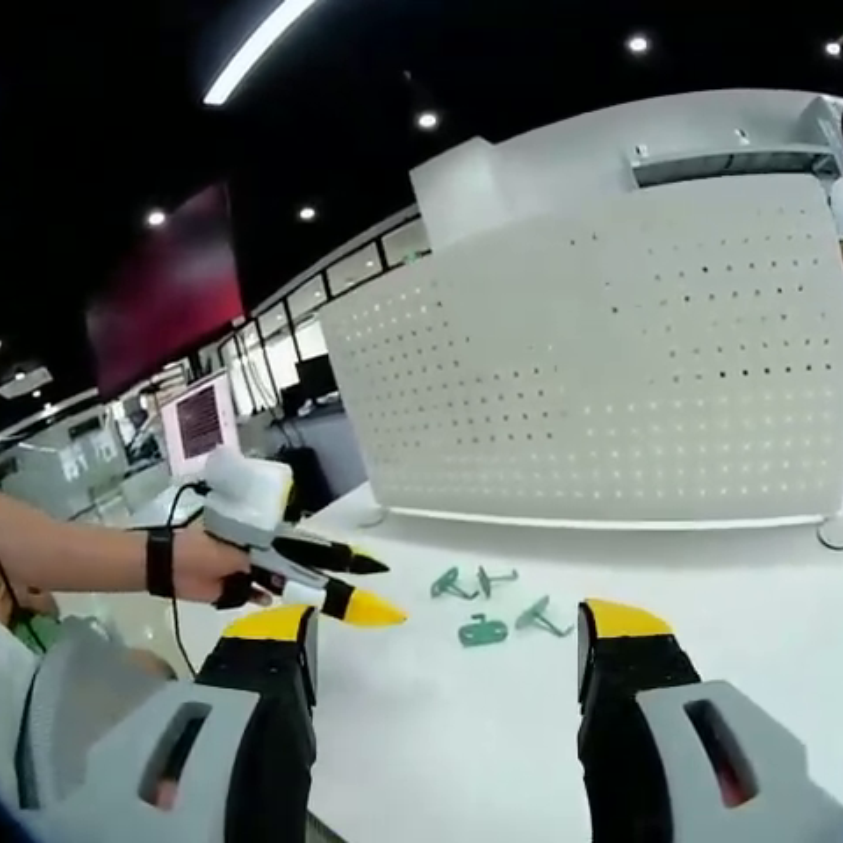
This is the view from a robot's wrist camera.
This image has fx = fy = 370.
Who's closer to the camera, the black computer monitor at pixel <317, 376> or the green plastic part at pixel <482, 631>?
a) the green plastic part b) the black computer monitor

a

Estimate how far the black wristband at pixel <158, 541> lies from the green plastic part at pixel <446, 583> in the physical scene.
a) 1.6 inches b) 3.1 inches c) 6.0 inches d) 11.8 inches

d

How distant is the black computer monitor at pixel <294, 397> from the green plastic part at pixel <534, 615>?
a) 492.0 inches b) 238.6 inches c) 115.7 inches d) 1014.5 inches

c

